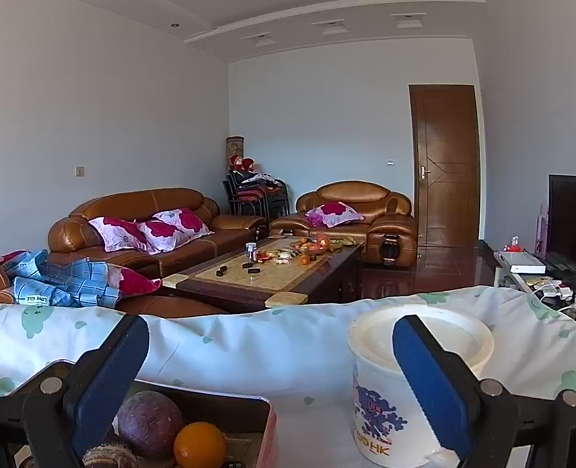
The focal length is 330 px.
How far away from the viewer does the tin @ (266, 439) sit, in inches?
6.4 inches.
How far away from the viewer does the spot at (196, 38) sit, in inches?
138.5 inches.
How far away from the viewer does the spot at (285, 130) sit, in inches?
171.4 inches.
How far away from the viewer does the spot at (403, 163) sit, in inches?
154.2 inches.
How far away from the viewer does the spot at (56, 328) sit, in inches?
10.5 inches.
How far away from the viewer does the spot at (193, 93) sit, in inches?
151.0 inches.
